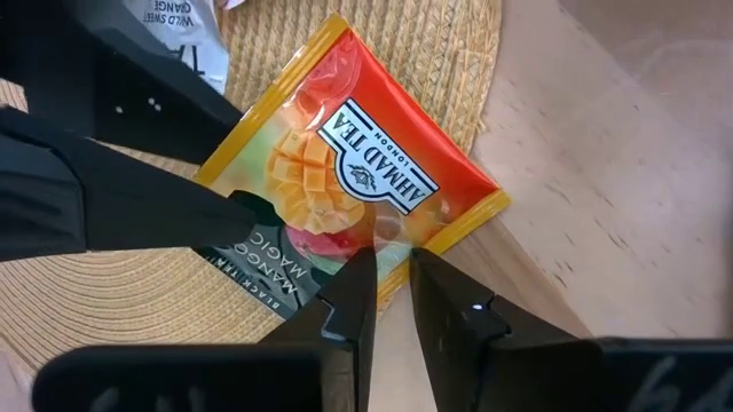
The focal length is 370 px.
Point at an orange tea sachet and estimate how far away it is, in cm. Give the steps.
Position in the image: (367, 136)
Endpoints: (248, 111), (404, 280)
Size in pixels = sqrt((404 - 248)^2 + (280 - 111)^2) = 230 px
True size ≈ 6.4 cm
Depth = focal length * true size / size in pixels = 370 * 6.4 / 230 = 10.3 cm
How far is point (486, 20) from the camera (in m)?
0.097
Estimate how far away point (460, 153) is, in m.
0.098
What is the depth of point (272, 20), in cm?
12.0
